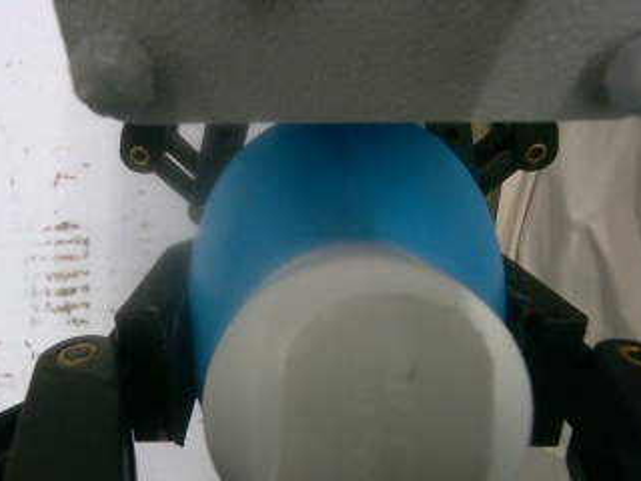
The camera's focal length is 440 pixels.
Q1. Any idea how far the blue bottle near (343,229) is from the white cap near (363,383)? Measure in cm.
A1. ~2.3 cm.

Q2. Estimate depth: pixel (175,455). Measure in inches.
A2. ~11.7 in.

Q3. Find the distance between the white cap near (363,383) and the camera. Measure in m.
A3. ~0.058 m.

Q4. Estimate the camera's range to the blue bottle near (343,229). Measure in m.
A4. ~0.068 m.

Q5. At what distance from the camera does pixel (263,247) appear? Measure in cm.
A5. ~7.0 cm.

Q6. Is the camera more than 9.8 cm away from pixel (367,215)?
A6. No.

